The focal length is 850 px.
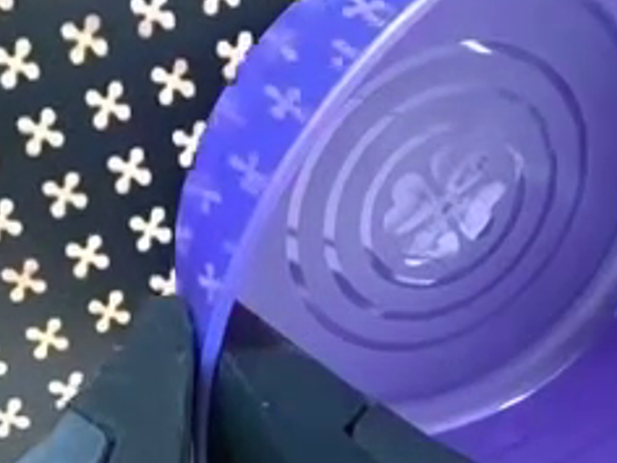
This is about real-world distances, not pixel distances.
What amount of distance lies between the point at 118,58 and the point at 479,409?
89 millimetres

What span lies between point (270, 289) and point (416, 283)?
27mm

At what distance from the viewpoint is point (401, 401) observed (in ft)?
0.512

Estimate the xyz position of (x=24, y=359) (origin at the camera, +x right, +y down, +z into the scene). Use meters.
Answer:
(-0.048, 0.022, 0.139)

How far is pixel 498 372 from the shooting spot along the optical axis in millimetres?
163

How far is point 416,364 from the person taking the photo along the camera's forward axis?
15.6 cm

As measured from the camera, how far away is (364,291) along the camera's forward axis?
14.6 centimetres

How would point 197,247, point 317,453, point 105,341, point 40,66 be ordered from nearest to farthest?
point 317,453 < point 197,247 < point 40,66 < point 105,341

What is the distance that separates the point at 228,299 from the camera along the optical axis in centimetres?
9.1

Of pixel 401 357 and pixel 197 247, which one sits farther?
pixel 401 357

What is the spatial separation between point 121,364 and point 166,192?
0.205 ft

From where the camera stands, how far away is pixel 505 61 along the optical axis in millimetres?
140

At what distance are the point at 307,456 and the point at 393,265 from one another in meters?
0.080

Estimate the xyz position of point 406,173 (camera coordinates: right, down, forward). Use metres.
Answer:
(0.015, -0.009, 0.142)

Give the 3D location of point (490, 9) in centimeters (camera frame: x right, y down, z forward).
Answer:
(2.6, -3.3, 13.3)

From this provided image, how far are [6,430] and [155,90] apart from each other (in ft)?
0.211

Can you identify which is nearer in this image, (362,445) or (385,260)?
(362,445)

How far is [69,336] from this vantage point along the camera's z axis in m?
0.142

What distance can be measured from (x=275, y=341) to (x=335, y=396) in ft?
0.047

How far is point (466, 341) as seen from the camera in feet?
0.519

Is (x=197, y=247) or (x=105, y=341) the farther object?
(x=105, y=341)

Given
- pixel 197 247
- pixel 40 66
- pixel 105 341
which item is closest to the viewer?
pixel 197 247

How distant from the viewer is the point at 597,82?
0.148 metres
